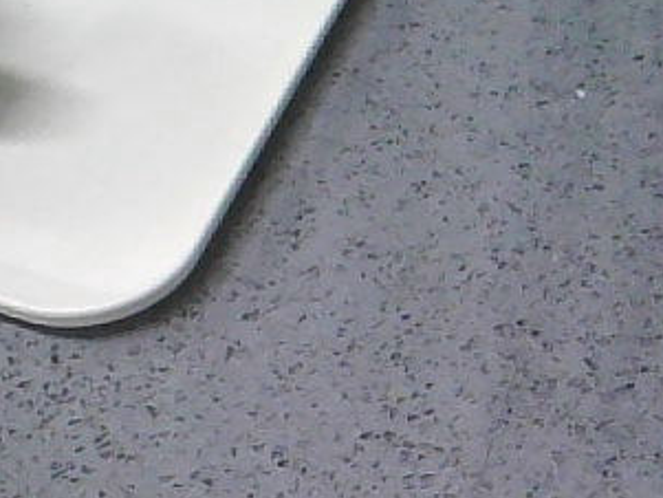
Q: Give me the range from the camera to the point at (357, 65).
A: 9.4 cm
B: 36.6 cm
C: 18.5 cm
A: B
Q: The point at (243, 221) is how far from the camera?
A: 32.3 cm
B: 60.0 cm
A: A
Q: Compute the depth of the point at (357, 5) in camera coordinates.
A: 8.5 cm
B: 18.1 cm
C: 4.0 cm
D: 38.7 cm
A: D
